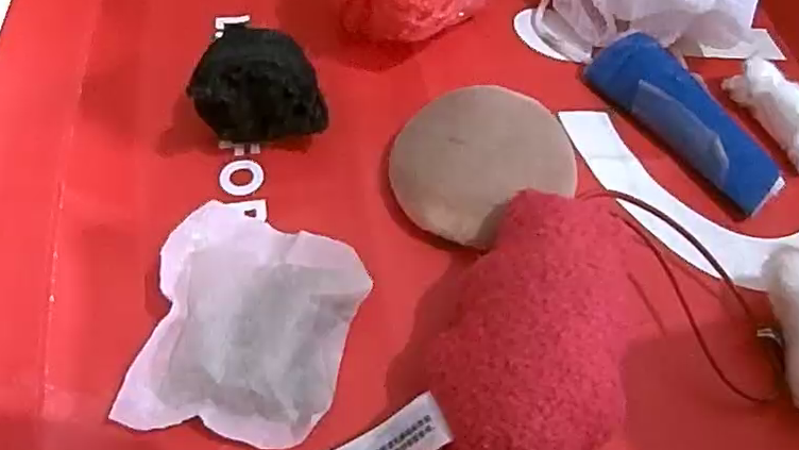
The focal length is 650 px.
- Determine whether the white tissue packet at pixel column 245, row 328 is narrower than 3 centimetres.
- nope
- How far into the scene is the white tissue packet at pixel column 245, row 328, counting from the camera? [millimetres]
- It's 150 millimetres away.
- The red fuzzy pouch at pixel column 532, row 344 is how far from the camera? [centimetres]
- That's 13.3 centimetres.
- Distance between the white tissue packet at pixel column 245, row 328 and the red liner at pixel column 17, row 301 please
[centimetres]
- It's about 5.8 centimetres.
